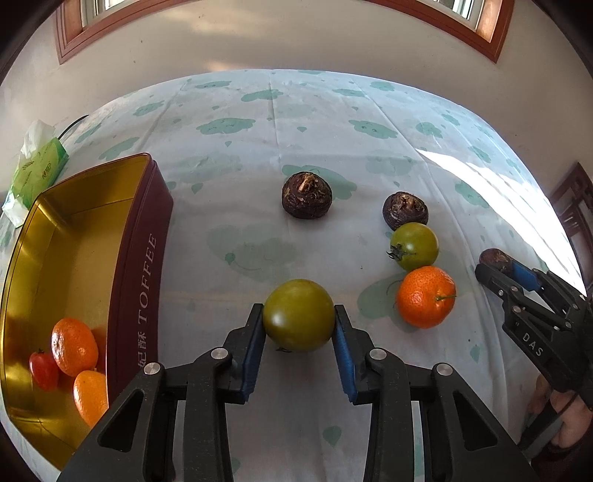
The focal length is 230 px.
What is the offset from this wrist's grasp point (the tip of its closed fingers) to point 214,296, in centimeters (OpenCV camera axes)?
(-5.3, -0.6, 0.8)

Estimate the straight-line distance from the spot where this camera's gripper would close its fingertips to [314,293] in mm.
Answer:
32

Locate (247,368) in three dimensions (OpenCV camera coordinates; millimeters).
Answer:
(-18, 42, 73)

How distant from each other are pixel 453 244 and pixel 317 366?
6.31 inches

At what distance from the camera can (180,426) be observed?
3.57 inches

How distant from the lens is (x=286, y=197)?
0.165 m

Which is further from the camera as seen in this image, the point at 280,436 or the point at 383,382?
the point at 280,436

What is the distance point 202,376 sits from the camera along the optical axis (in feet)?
0.203

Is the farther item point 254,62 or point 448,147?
point 254,62

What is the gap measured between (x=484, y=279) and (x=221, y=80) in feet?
1.627

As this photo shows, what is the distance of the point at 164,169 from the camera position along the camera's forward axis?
0.194 meters

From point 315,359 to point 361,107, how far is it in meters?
0.342

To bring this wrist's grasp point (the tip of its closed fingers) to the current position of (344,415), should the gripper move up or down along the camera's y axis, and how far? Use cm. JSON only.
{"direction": "down", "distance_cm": 6.2}

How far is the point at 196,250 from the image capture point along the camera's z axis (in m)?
0.154

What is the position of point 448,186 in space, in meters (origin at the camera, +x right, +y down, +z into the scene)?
(0.176, -0.075, 0.216)

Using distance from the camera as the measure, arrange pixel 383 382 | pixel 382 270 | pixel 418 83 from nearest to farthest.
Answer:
pixel 383 382
pixel 382 270
pixel 418 83

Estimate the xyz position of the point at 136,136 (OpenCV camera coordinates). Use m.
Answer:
(-0.223, -0.159, 0.228)

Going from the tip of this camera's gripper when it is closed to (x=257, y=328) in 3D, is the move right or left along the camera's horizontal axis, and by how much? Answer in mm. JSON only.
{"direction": "left", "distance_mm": 18}

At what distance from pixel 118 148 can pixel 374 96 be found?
0.423 metres

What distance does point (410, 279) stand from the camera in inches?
5.02

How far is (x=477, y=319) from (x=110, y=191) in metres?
0.345

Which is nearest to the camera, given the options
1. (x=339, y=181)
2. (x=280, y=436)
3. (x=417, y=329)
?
(x=280, y=436)

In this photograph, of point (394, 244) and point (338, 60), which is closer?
point (394, 244)

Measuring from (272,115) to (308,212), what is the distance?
17.4 cm

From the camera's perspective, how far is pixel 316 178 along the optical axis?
0.535 feet

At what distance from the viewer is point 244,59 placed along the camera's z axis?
46.6 centimetres

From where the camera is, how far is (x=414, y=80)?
1.687 ft
